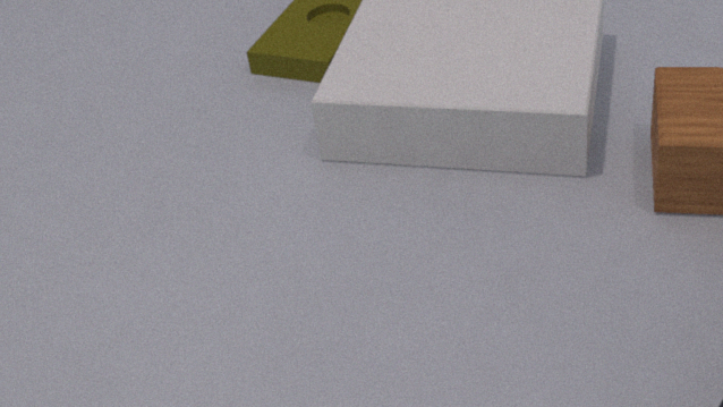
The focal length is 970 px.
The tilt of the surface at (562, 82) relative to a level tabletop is 0 deg.
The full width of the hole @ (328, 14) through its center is 1.9 cm.
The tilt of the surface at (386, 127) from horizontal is 90 deg.
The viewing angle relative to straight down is 50 deg.
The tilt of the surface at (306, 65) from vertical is 1 deg.
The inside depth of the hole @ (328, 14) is 0.4 cm.
